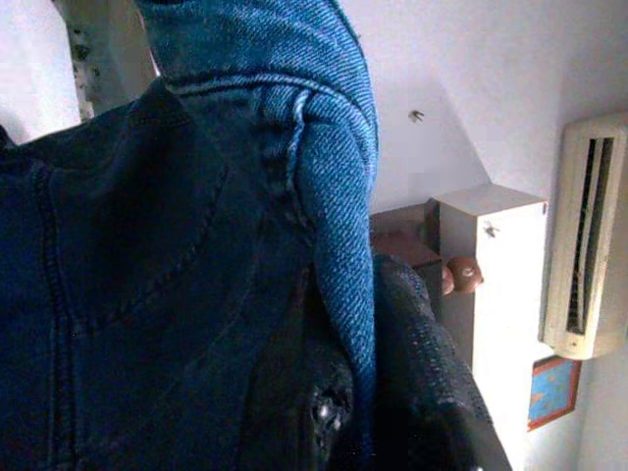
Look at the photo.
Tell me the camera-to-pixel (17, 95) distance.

Maybe 41.9 centimetres.

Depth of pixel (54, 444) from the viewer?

Looks like 13.3 centimetres.

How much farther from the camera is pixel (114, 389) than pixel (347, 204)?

6.5 centimetres more distance.

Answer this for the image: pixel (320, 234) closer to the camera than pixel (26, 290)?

Yes

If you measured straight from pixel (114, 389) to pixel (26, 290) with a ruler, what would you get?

Approximately 5.9 centimetres.

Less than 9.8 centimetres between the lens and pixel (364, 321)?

Yes

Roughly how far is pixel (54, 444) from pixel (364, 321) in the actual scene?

It's about 13.0 centimetres.

